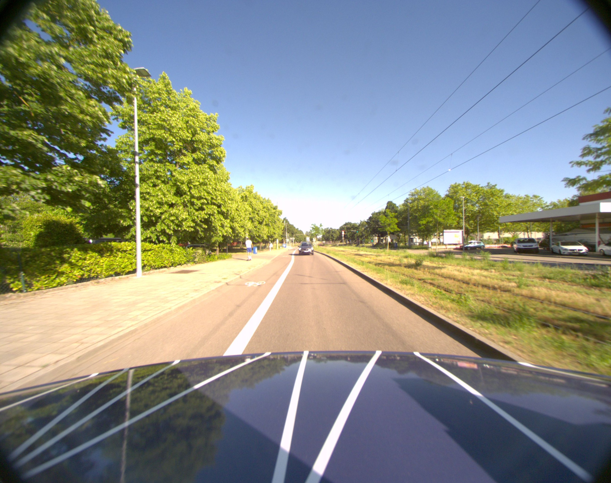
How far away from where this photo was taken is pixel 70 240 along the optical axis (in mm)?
15349

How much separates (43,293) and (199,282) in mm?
4003

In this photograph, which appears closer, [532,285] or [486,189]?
[532,285]

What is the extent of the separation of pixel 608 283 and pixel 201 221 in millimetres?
16606

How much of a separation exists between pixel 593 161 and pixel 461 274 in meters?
5.63

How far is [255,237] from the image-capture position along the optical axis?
97.3 ft

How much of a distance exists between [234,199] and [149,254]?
9.05 meters

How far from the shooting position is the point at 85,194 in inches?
223

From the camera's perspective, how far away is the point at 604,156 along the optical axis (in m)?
7.87

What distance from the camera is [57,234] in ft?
49.3

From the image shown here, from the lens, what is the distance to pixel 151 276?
1010 centimetres

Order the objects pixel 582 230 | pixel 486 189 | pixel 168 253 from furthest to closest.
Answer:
pixel 486 189, pixel 582 230, pixel 168 253

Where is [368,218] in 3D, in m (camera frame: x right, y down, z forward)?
(22.41, -9.37, 78.41)

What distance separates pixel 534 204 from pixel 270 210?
259ft

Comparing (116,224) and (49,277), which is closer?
(49,277)

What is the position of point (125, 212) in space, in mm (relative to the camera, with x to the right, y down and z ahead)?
(-8603, -1508, 10172)

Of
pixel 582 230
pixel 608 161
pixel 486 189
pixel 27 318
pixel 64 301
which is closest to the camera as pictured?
pixel 27 318

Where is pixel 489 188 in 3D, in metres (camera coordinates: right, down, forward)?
(35.67, -10.91, 41.92)

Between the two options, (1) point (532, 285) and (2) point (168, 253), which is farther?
(2) point (168, 253)

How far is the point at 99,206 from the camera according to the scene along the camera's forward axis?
9.22 meters

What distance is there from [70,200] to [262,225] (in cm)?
2521

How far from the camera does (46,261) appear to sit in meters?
6.19

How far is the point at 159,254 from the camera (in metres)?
10.7
